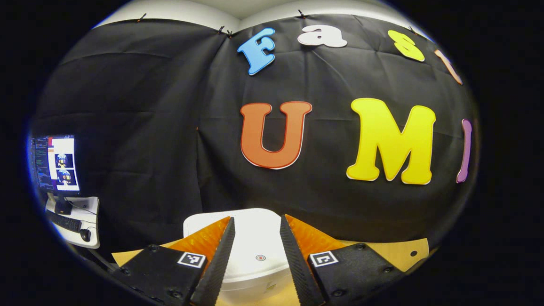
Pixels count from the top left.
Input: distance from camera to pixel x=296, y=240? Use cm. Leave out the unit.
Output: 9.2
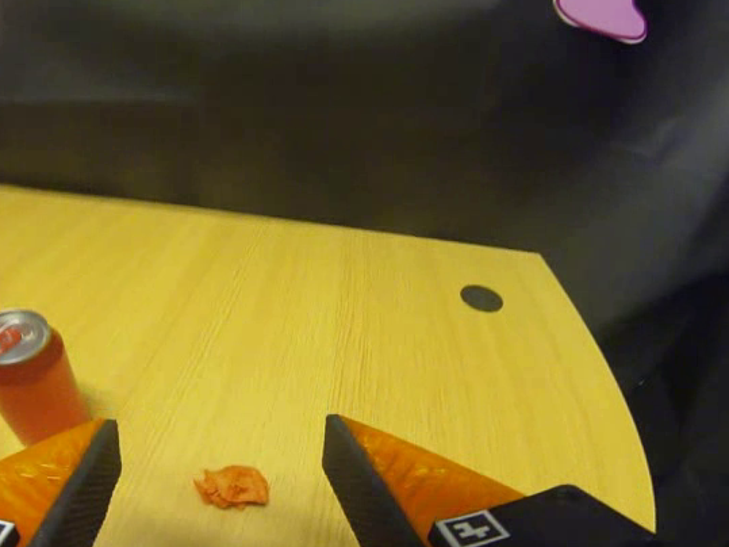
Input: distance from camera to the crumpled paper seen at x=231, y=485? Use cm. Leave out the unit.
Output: 25.7
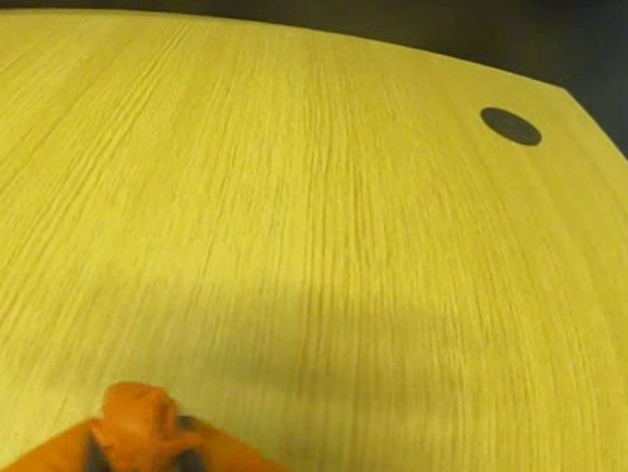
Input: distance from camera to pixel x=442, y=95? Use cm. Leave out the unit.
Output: 39.8
